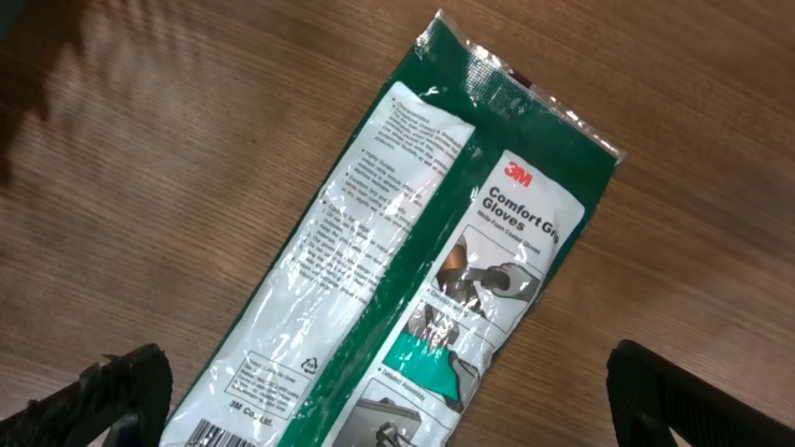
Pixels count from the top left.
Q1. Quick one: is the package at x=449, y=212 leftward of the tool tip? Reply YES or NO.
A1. NO

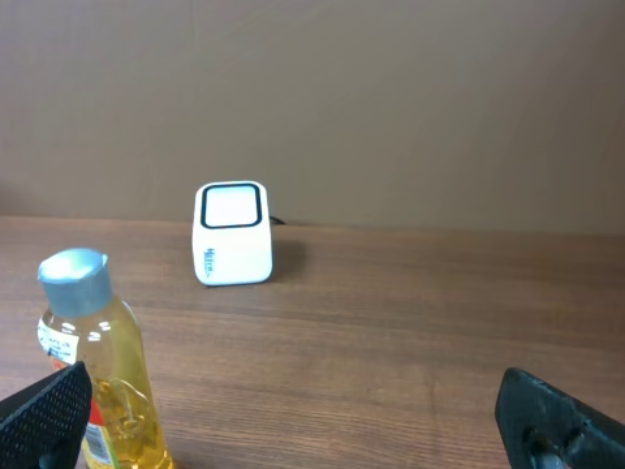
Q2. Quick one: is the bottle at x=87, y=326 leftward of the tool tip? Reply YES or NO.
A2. YES

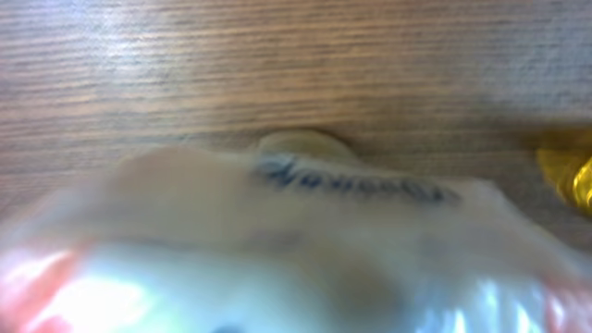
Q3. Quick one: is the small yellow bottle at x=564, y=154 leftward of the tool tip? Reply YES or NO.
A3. NO

